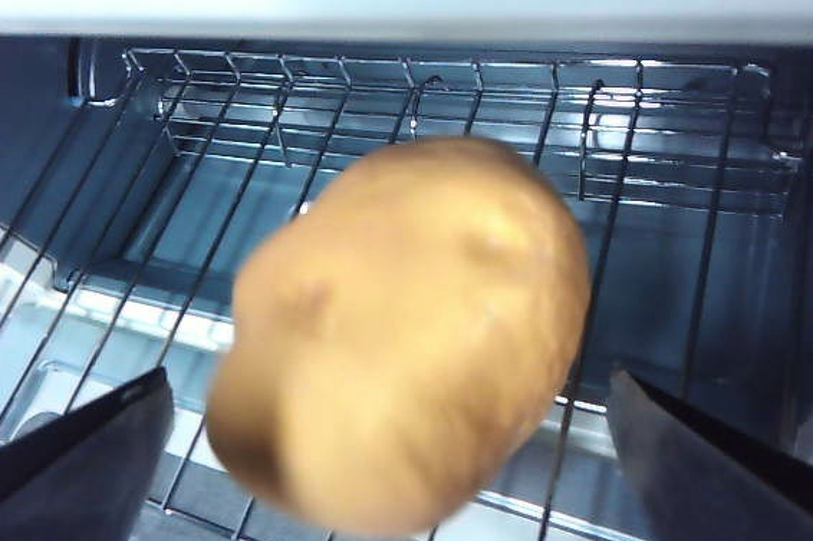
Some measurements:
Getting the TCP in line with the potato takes zero centimetres right and three centimetres up.
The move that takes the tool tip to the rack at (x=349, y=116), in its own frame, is two centimetres left, three centimetres up and sixteen centimetres forward.
